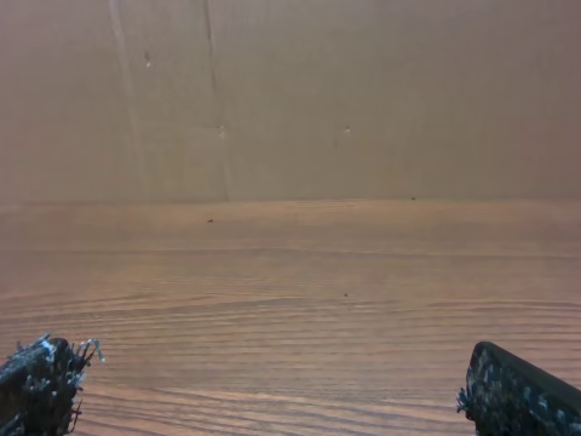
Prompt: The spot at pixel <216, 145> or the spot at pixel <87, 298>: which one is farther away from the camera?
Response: the spot at pixel <216, 145>

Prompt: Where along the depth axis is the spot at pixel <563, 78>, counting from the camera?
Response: 21.0 inches

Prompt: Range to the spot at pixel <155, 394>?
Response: 12.1 inches

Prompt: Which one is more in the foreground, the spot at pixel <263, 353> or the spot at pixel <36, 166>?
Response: the spot at pixel <263, 353>

